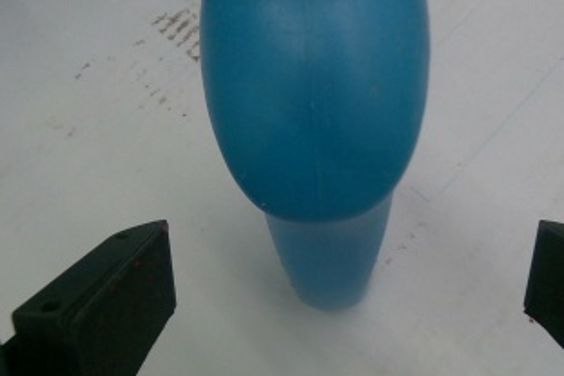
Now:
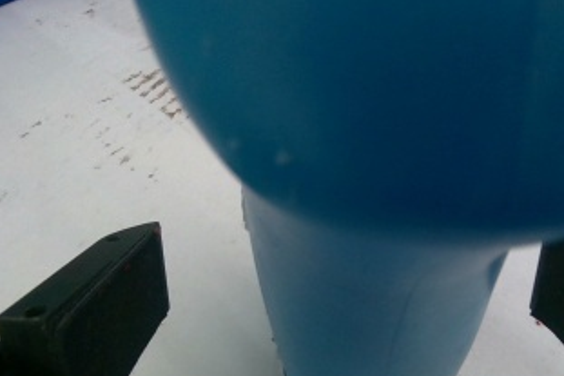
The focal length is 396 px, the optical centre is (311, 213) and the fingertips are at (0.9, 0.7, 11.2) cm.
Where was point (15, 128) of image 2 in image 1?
[69, 69]
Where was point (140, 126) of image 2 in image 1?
[171, 69]
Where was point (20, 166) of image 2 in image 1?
[81, 104]
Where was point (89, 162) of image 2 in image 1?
[134, 102]
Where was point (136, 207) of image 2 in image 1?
[176, 142]
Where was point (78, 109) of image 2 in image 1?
[118, 52]
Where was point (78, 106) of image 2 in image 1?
[118, 48]
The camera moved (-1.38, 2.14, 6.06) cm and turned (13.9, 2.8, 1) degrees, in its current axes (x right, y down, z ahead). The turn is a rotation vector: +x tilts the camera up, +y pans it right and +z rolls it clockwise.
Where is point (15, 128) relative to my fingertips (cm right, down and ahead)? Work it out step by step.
Same point in image 1: (69, 69)
Lens distortion: small
Corrected for the turn = (69, 69) rotated by (-13.9, -2.8, -1) degrees = (54, 172)
Shift in y = 172 - 128 = 44 px
Pixels from centre = 172 - 213 = -41 px
Depth = (focal length × move down - pixels from centre × move ahead) / shift = (396 × 2.14 - (-41) × 6.06) / 44 = (847.44 - (-248.46)) / 44 = 1095.9 / 44 = 24.9 cm
Right of the camera ≈ -18.8 cm
Down from the camera ≈ -5.5 cm
From the fingertips = (right, down, depth) - fingertips = (-18.8, -5.5, 24.9) - (0.9, 0.7, 11.2) = (-19.7, -6.2, 13.7) cm
Between the fingers? no
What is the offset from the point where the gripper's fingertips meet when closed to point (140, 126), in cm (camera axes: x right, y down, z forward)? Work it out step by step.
Same point in image 1: (171, 69)
Lens distortion: small
Corrected for the turn = (171, 69) rotated by (-13.9, -2.8, -1) degrees = (156, 172)
Shift in y = 172 - 126 = 46 px
Pixels from centre = 172 - 213 = -41 px
Depth = (focal length × move down - pixels from centre × move ahead) / shift = (396 × 2.14 - (-41) × 6.06) / 46 = (847.44 - (-248.46)) / 46 = 1095.9 / 46 = 23.8 cm
Right of the camera = (x - centre x) × depth / focal length = (140 - 311) × 23.8 / 396 = -10.3 cm
Down from the camera = (y - centre y) × depth / focal length = (126 - 213) × 23.8 / 396 = -5.2 cm
From the fingertips = (right, down, depth) - fingertips = (-10.3, -5.2, 23.8) - (0.9, 0.7, 11.2) = (-11.2, -5.9, 12.6) cm
Between the fingers? no
